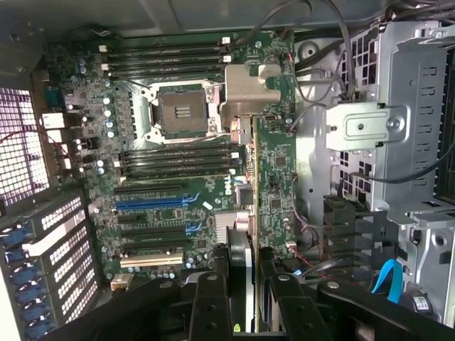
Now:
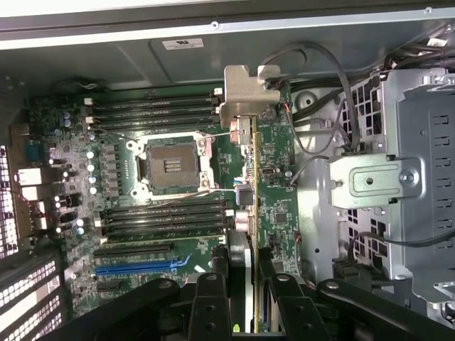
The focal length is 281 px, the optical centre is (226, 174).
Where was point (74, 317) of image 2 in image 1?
[99, 245]
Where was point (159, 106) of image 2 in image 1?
[170, 55]
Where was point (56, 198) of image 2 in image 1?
[77, 141]
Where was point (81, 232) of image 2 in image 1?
[101, 172]
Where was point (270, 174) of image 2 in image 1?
[272, 121]
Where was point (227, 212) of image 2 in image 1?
[232, 154]
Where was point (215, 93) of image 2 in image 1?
[223, 42]
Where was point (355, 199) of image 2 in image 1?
[347, 143]
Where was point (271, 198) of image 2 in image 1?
[272, 143]
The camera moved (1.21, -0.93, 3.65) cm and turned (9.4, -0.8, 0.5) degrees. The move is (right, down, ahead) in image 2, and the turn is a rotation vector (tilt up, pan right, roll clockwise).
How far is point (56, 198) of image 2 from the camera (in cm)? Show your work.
Match in image 1: (77, 141)
Lens distortion: small
Corrected for the turn = (77, 141) rotated by (-9.4, 0.8, -0.5) degrees = (83, 189)
Parallax in x = 83 - 56 = 27 px
Pixels from centre = 83 - 226 = -143 px
Depth = (focal length * move right - pixels from centre * move ahead) / parallax = (281 * 1.21 - (-143) * 3.65) / 27 = (340.01 - (-521.95)) / 27 = 861.96 / 27 = 31.9 cm
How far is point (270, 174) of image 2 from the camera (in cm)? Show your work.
Match in image 1: (272, 121)
Lens distortion: small
Corrected for the turn = (272, 121) rotated by (-9.4, 0.8, -0.5) degrees = (275, 167)
Parallax in y = 167 - 174 = -7 px, too small to triangulate
Depth by eye ≈ 32.9 cm
